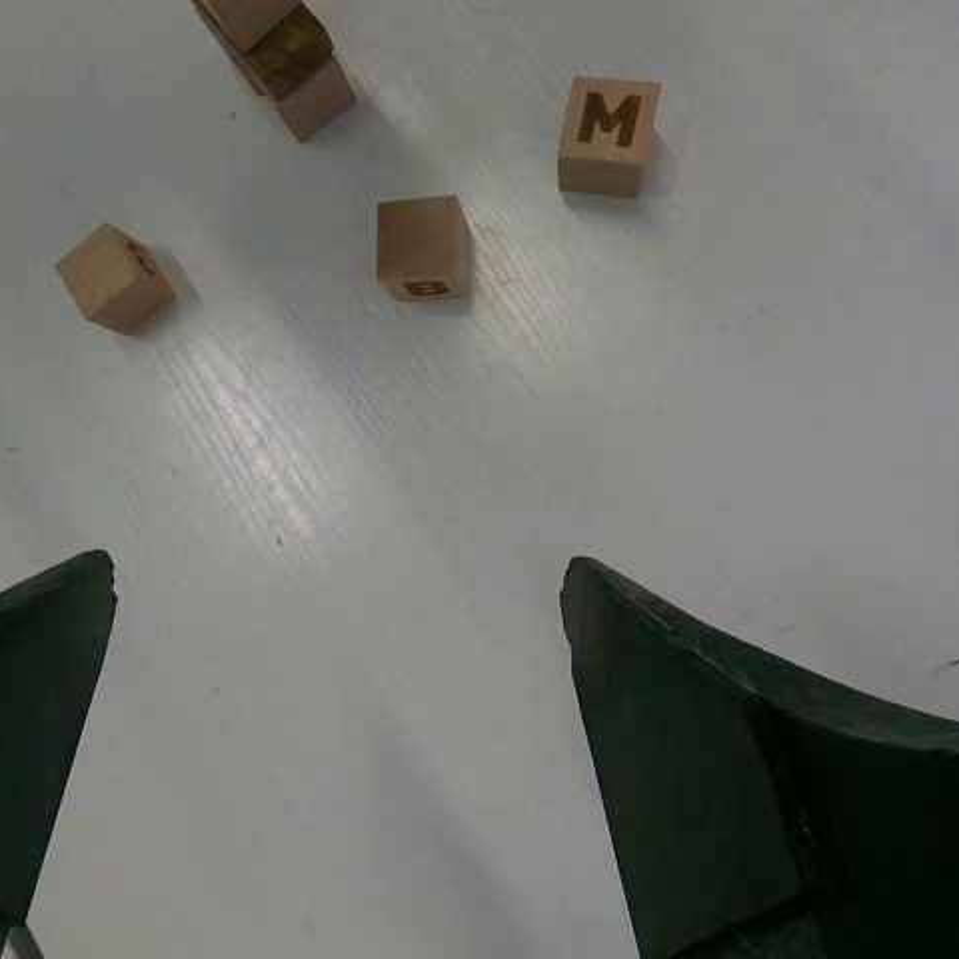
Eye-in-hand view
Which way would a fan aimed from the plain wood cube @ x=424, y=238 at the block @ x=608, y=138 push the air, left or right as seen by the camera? Right.
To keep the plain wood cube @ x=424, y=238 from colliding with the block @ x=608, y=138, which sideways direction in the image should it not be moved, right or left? Right.
